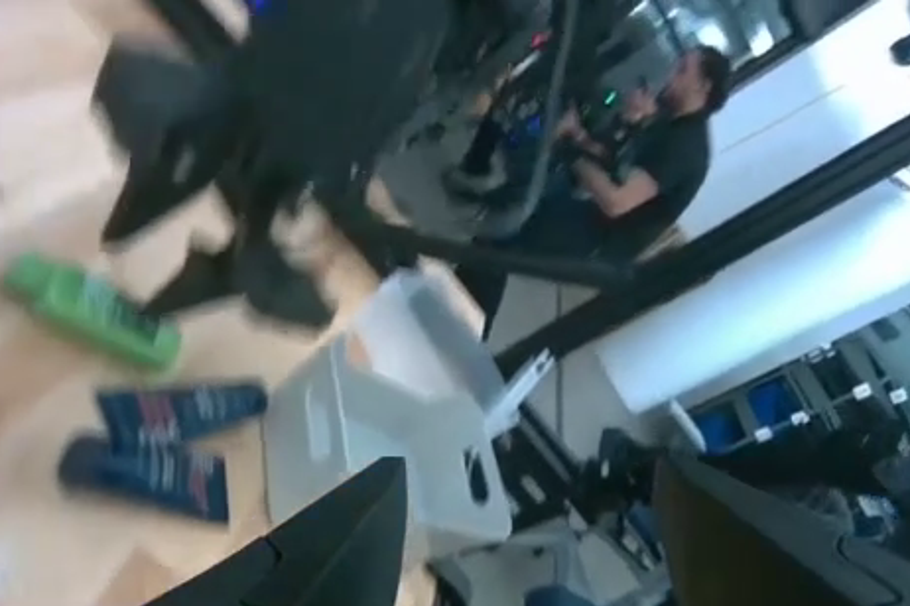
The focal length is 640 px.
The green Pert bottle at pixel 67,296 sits 36.1 cm from the camera.
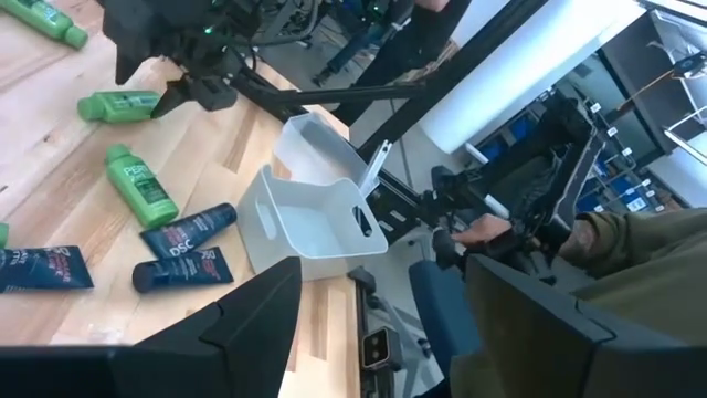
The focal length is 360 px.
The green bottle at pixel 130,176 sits 37.1 cm from the camera.
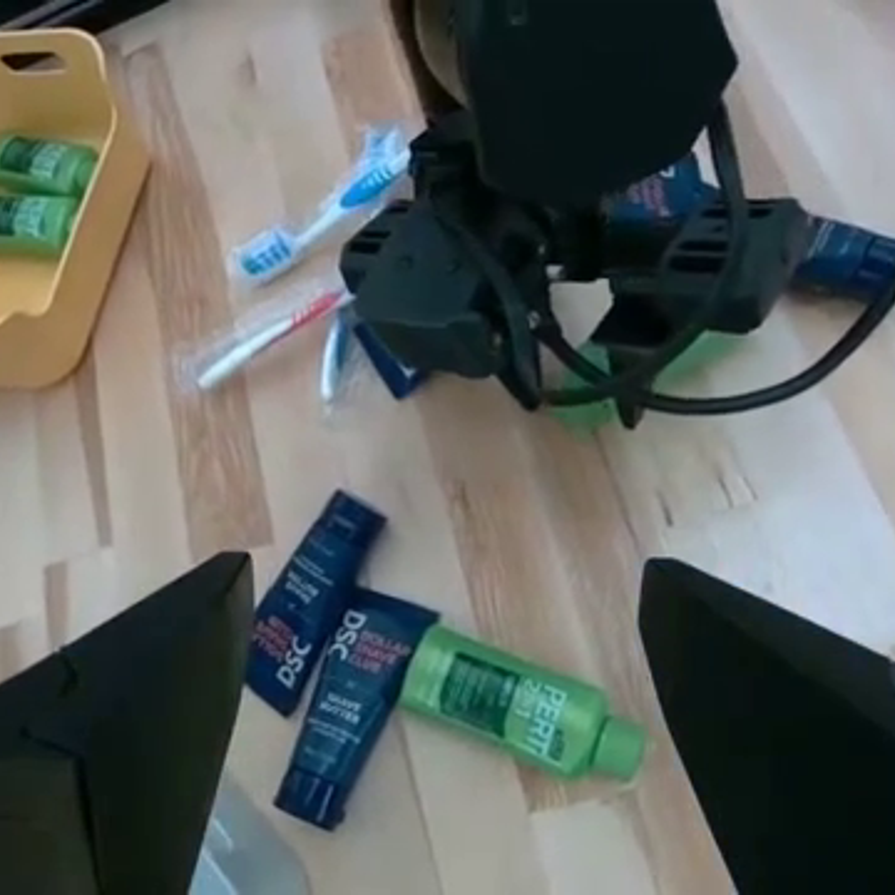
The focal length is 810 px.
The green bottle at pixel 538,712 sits 31.8 cm from the camera.
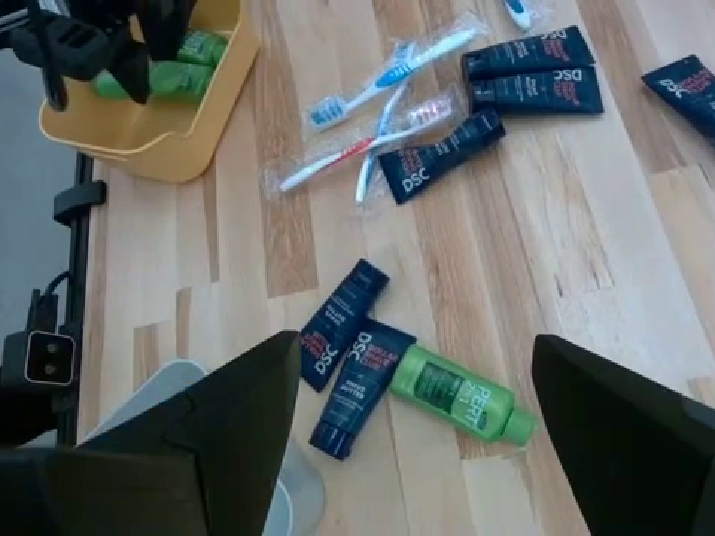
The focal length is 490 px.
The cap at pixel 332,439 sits 33.1 cm from the camera.
